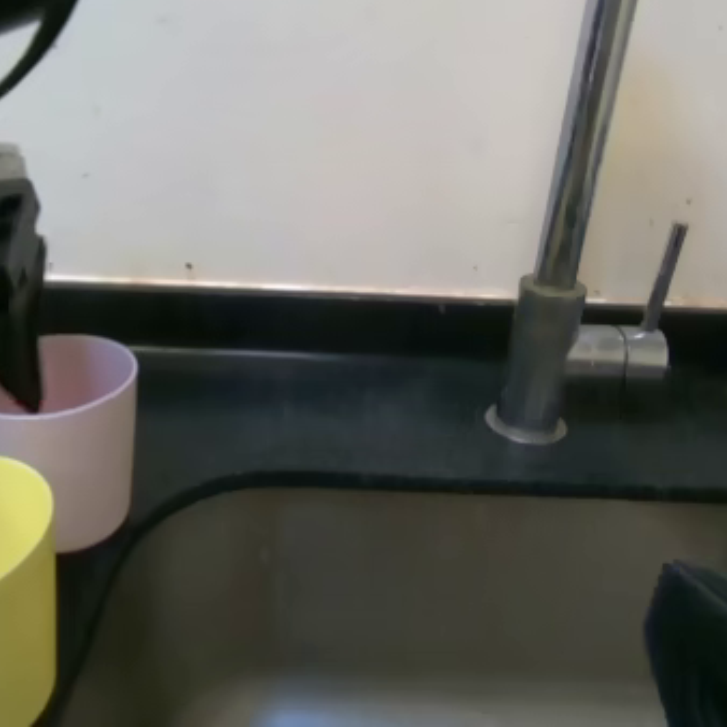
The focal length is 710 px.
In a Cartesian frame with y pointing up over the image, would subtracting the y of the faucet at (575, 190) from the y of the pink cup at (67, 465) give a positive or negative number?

negative

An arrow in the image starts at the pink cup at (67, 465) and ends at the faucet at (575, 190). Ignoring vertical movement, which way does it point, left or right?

right

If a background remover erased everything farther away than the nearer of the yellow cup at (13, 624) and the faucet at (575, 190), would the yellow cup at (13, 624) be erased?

no

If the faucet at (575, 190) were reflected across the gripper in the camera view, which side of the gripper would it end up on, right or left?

left

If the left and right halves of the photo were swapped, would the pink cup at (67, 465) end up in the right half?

yes

